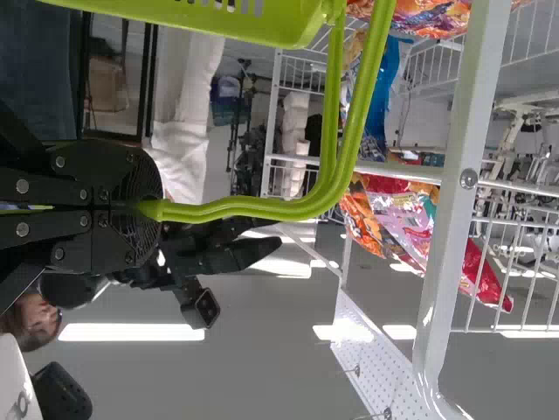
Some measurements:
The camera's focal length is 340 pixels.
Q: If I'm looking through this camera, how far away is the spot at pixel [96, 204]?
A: 14.0 centimeters
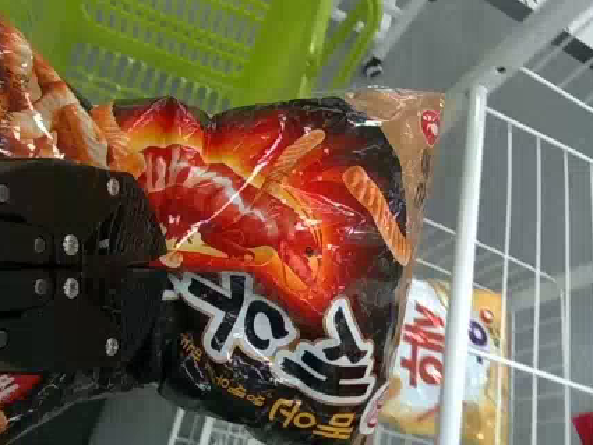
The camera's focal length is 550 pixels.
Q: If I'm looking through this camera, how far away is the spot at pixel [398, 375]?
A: 47.7 centimeters
